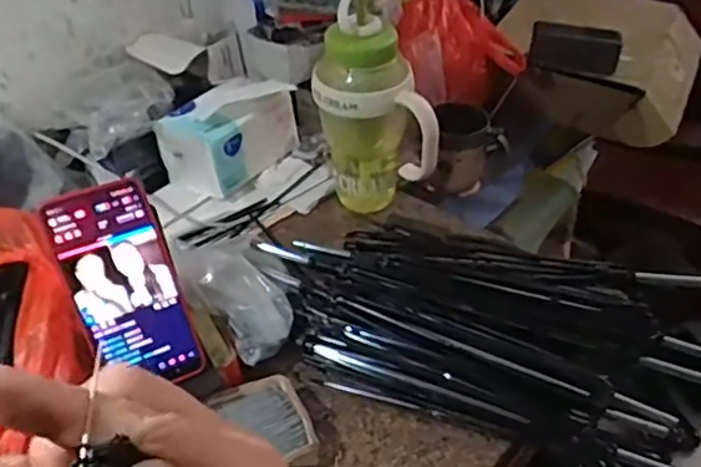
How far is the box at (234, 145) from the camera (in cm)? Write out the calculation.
Edges: (163, 164), (295, 88)
Physical size across the line of sight ≈ 18.0 cm
Size in the image = √((295 - 163)² + (164 - 88)²) = 152 px
Focal length ≈ 700 px
Distance from the camera = focal length · physical size / size in the image = 700 · 18.0 / 152 = 82.9 cm
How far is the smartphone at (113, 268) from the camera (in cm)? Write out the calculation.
Edges: (98, 184), (176, 382)
Physical size across the line of sight ≈ 16.4 cm
Size in the image = √((176 - 98)² + (382 - 184)²) = 213 px
Distance from the camera = focal length · physical size / size in the image = 700 · 16.4 / 213 = 53.9 cm
